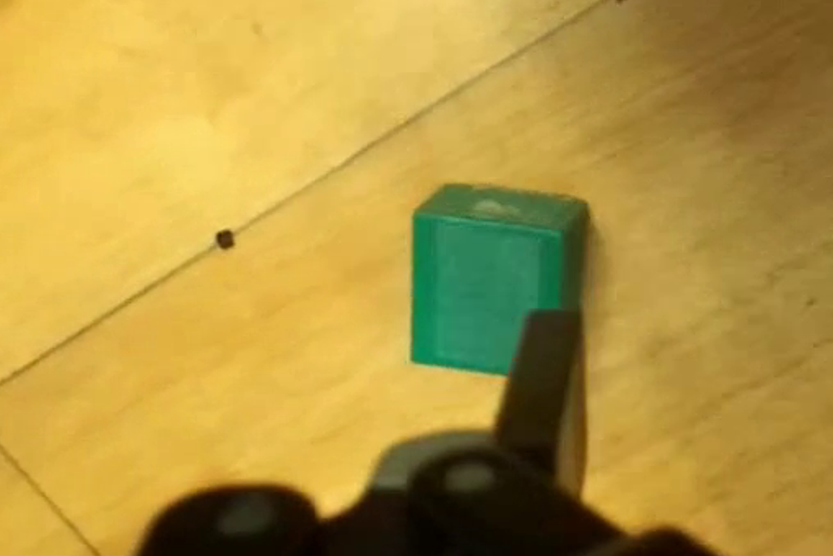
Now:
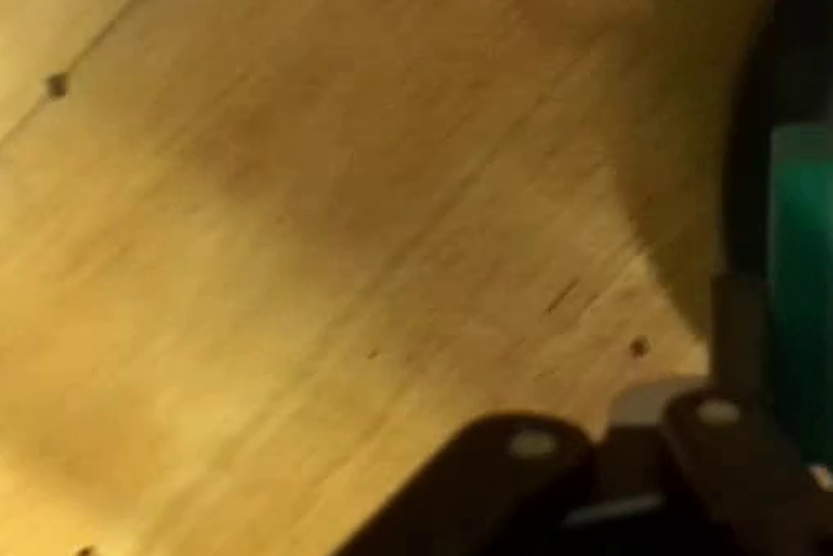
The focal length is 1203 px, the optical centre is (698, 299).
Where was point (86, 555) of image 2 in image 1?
hidden
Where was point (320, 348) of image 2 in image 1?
[766, 283]
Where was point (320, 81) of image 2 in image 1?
out of view
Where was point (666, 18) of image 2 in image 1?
out of view
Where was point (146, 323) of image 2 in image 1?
[625, 217]
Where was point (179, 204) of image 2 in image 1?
[688, 122]
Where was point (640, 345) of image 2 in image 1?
out of view
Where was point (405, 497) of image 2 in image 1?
on the gripper
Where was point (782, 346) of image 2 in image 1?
moved
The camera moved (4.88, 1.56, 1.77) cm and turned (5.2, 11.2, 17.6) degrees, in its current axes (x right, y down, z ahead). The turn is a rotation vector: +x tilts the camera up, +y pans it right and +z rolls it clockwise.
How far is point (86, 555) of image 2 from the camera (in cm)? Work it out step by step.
In image 1: hidden, so can't triangulate
Depth ~ 28.4 cm
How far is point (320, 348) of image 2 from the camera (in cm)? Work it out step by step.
In image 1: (766, 283)
Lens distortion: small
Corrected for the turn = (766, 283) rotated by (-5.2, -11.2, -17.6) degrees = (542, 407)
Disparity in x = 542 - 320 = 222 px
Pixels from centre = 542 - 698 = -156 px
Depth = (focal length * move right - pixels from centre * move ahead) / disparity = (1203 * 4.88 - (-156) * 1.77) / 222 = (5870.64 - (-276.12)) / 222 = 6146.76 / 222 = 27.7 cm
